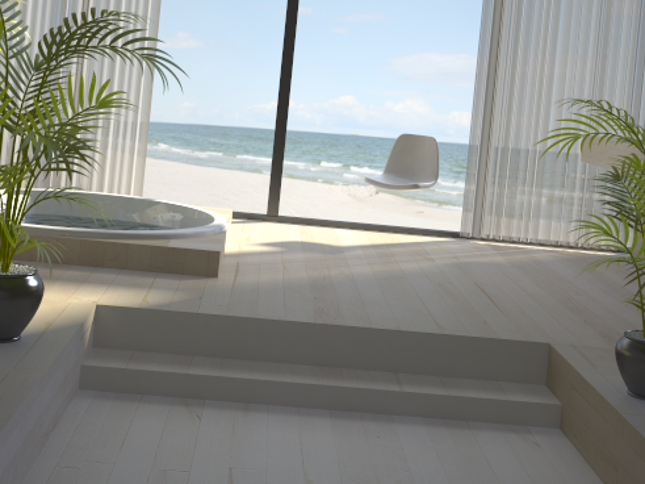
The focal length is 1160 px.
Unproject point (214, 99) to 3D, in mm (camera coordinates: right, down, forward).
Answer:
(-1649, -2173, 17682)

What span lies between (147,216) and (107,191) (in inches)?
28.7

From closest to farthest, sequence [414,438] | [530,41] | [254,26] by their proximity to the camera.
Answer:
1. [414,438]
2. [530,41]
3. [254,26]

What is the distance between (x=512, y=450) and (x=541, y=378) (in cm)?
64

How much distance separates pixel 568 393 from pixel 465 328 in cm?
60

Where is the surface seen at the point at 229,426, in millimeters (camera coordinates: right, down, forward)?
(-327, 639, 4212)

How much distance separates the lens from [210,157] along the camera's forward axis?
17.8m

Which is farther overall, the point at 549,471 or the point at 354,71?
the point at 354,71

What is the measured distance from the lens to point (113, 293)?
495 centimetres

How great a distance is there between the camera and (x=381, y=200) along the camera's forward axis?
18027mm

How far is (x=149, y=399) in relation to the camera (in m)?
4.44

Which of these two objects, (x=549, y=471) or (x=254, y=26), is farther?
(x=254, y=26)

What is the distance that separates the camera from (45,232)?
549 cm

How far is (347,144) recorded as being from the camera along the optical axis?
17.9 meters

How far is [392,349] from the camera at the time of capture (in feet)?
15.7

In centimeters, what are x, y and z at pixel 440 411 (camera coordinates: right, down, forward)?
(45, 63, 455)

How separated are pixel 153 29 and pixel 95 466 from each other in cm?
425

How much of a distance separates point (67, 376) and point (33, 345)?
226 millimetres

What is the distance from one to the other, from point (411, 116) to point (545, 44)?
1035cm

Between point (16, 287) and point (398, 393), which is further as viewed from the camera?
point (398, 393)

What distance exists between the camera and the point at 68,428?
403 centimetres

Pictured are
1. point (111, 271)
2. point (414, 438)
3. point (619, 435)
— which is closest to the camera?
point (619, 435)

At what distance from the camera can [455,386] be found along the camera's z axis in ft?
15.4
